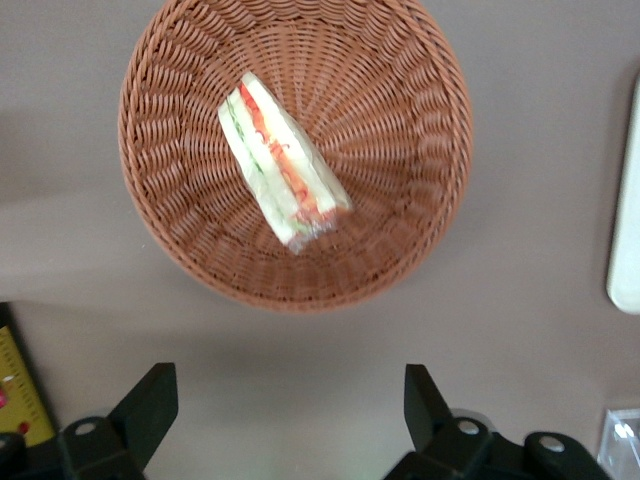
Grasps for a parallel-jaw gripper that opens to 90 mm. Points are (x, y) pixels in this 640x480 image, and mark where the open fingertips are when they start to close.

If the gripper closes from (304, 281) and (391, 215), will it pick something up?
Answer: No

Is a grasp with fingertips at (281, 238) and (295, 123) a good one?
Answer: No

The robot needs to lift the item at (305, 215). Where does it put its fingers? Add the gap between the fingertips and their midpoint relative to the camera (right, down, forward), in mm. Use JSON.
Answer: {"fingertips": [[246, 219], [332, 144]], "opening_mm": 88, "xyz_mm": [-26, -46, 292]}

